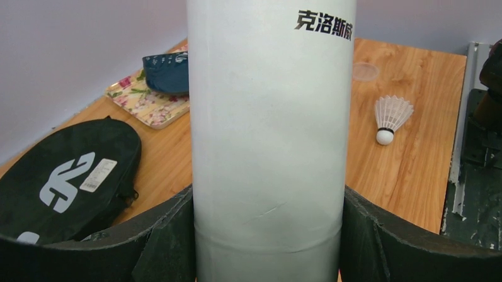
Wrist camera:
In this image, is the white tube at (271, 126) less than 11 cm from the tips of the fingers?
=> yes
